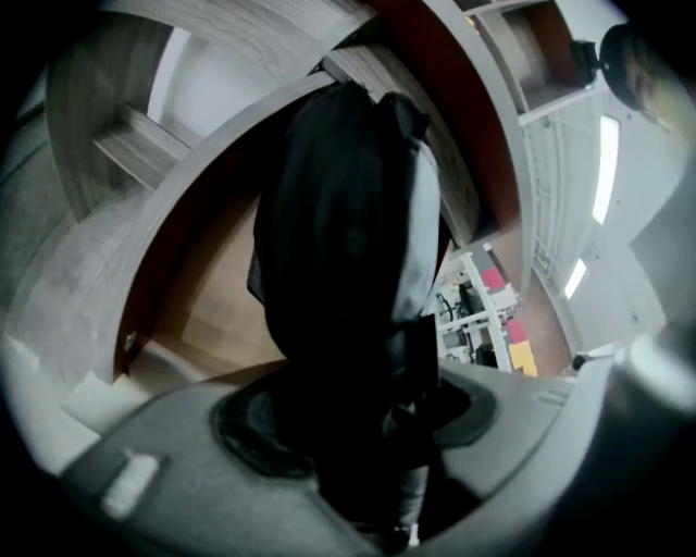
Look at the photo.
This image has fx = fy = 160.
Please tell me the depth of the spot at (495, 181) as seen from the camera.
I'd estimate 0.10 meters.
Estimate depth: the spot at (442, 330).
2.10 meters or so.
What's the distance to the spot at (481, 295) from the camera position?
Close to 1.88 meters.
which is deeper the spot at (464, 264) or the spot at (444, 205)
It would be the spot at (464, 264).
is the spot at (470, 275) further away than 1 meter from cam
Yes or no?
yes
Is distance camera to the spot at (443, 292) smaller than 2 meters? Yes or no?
no
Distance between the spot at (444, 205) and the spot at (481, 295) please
Close to 2.41 meters.
